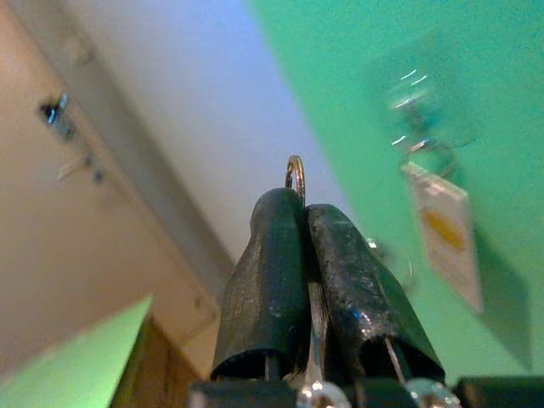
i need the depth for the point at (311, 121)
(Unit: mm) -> 219 mm
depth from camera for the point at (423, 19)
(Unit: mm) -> 128 mm
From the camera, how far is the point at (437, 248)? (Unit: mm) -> 170 mm
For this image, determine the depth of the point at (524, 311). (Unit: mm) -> 157 mm
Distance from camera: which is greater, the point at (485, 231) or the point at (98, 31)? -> the point at (98, 31)
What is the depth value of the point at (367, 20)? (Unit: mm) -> 147 mm
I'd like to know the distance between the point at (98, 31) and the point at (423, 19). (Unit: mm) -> 878 mm
